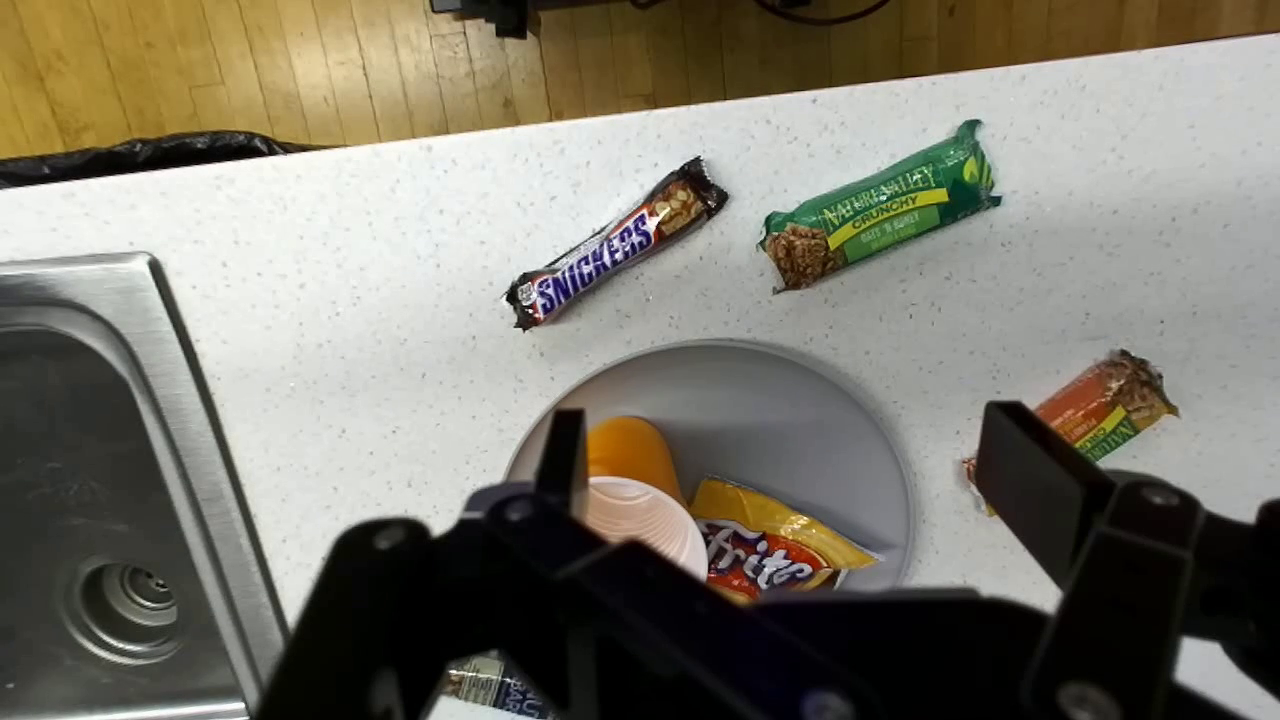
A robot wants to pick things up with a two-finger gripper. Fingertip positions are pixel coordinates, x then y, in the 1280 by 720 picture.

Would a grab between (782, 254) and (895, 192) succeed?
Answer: No

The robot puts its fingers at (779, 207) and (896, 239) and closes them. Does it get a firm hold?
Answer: No

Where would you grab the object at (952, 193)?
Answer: [[855, 159], [889, 258]]

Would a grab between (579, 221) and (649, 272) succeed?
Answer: Yes

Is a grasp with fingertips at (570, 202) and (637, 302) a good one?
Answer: Yes

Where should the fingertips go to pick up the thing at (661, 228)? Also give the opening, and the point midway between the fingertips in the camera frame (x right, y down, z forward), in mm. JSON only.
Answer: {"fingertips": [[591, 213], [635, 280]], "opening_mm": 45, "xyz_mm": [-19, -59, 412]}

